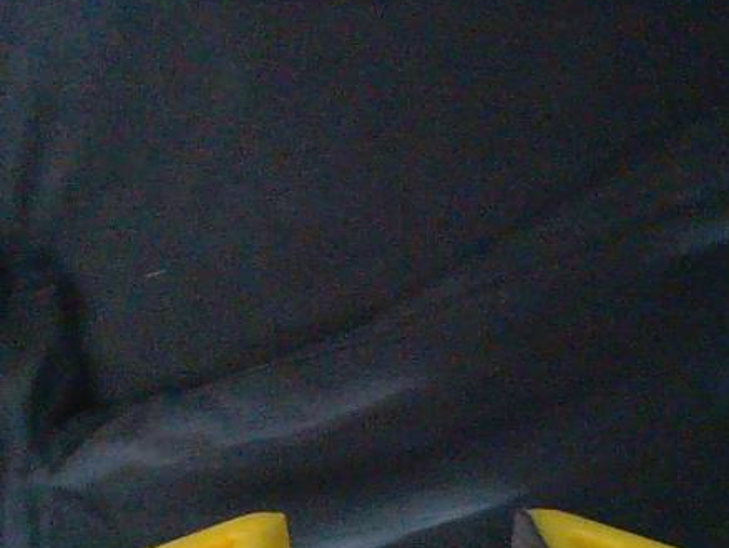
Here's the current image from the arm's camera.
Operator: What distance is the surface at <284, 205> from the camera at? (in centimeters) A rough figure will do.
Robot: 21 centimeters
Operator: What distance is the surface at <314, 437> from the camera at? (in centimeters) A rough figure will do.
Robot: 22 centimeters
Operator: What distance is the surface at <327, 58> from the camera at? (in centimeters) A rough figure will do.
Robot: 18 centimeters
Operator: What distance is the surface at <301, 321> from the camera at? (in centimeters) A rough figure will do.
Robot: 21 centimeters
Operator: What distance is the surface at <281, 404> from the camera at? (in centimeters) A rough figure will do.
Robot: 23 centimeters
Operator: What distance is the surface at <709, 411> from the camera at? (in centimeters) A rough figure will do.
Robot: 14 centimeters
